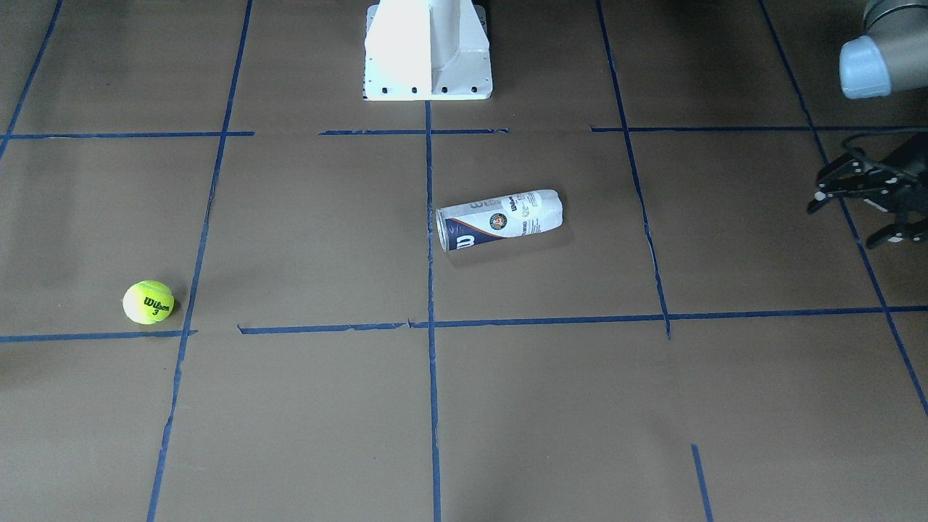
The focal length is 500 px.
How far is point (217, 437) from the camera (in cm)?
74.9
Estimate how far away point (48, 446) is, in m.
0.734
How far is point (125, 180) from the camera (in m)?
0.917
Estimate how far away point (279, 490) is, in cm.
72.2
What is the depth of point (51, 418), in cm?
74.9
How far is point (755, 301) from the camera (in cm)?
87.9
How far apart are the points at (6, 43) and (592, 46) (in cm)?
122.9
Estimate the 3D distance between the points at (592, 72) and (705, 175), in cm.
32.3
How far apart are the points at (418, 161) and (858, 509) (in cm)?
91.0
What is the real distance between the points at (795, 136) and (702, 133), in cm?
19.4
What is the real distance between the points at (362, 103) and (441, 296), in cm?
44.7
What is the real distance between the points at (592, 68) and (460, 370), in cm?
71.3
